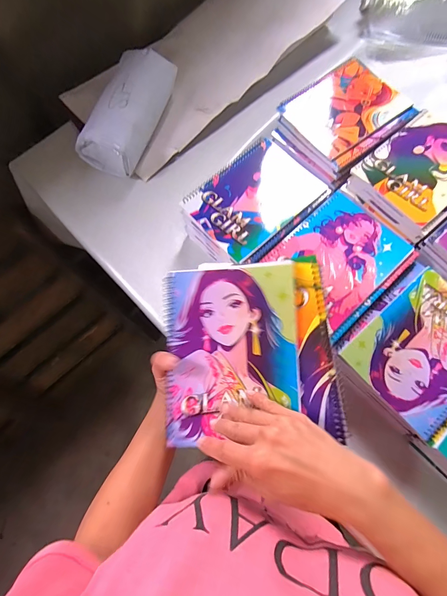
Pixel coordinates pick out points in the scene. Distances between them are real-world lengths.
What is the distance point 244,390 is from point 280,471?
0.104 metres

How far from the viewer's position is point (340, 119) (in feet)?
1.751

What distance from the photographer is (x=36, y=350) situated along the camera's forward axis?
1026mm

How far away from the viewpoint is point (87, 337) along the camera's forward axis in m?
1.146

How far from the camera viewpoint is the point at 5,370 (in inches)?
39.12

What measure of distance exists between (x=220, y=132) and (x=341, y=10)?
43.5 centimetres

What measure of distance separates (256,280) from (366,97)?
456mm

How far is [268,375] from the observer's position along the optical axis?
327 millimetres

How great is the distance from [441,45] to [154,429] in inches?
37.44

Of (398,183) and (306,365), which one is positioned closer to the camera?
(306,365)

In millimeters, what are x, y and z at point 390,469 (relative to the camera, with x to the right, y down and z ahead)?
(246, 252, 449)

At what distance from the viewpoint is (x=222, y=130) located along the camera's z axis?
0.641 meters

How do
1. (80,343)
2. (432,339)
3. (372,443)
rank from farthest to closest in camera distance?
(80,343) → (372,443) → (432,339)

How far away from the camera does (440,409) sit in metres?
0.393

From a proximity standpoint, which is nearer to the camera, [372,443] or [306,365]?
[306,365]

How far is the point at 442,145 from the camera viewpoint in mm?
510

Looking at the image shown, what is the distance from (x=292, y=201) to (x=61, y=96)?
56.0cm

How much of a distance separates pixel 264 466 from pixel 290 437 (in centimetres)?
3.2

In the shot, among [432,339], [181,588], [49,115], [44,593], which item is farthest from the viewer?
[49,115]

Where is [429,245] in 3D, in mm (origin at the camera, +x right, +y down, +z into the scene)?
(318, -81, 471)

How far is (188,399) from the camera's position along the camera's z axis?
1.139 feet

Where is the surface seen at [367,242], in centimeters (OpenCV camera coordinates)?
(21.8, -8.4, 46.3)
